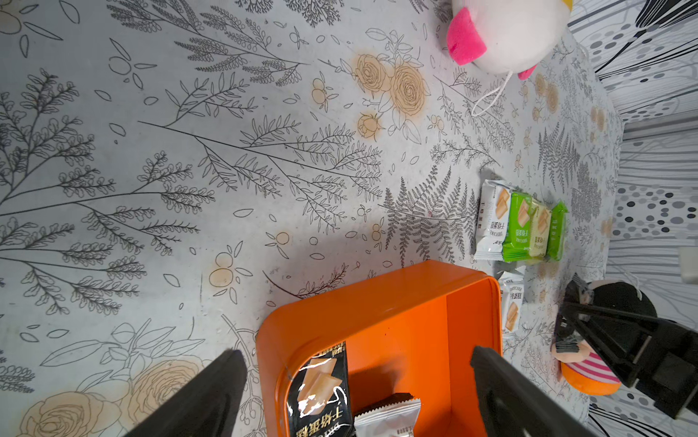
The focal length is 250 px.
To center the gripper on the storage box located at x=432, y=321, go left or right?
right
Which way and how far, horizontally and vertically, to line the fingers up with the black cookie packet located at x=318, y=404?
left: 2.2 cm / down: 7.4 cm
From where this photo was taken, how far away is the storage box?
approximately 24.4 cm
What's the lateral misalignment of the white packet located at x=495, y=195 relative to the jaws?
right: 15.4 cm
how far do the fingers have to go forward to get to the black cookie packet located at x=318, y=404
approximately 2.4 cm
Is the white packet located at x=495, y=195 still farther away than 10 cm along the line the tool tip is pointing? (yes/no)
yes
